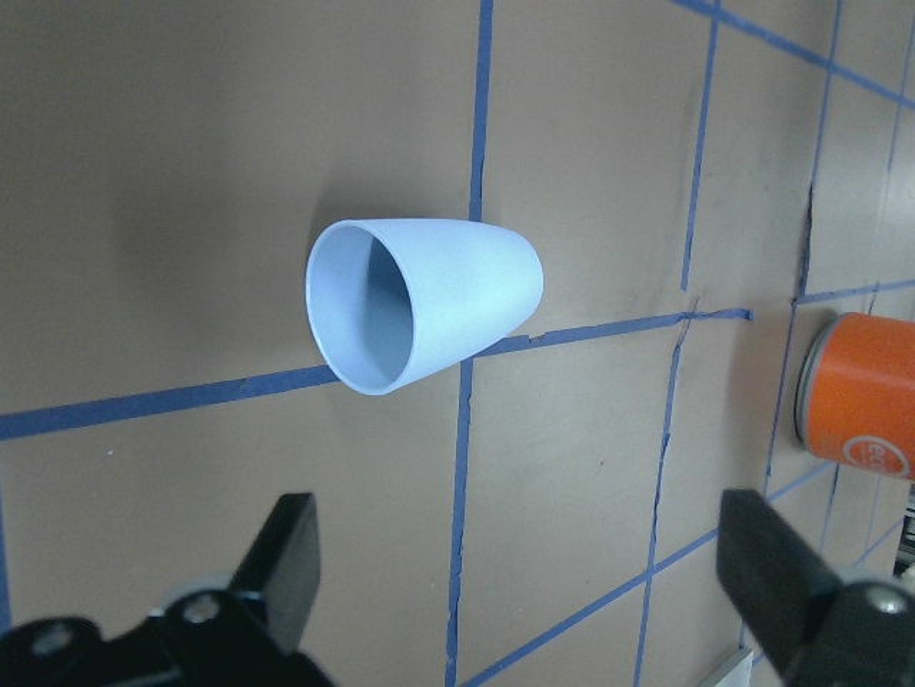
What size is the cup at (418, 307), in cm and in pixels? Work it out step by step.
Physical span: about 12.5 cm
Endpoints: (306, 307), (536, 307)
Span in the image = 536 - 306 = 230 px
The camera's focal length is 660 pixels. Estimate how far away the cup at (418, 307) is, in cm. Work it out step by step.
Depth = focal length * physical span / span in the image = 660 * 12.5 / 230 = 35.9 cm
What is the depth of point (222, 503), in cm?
31.1
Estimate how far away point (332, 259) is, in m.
0.317
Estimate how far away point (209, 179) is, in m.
0.286
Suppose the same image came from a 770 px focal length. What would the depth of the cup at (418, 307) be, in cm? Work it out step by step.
Depth = focal length * physical span / span in the image = 770 * 12.5 / 230 = 41.8 cm
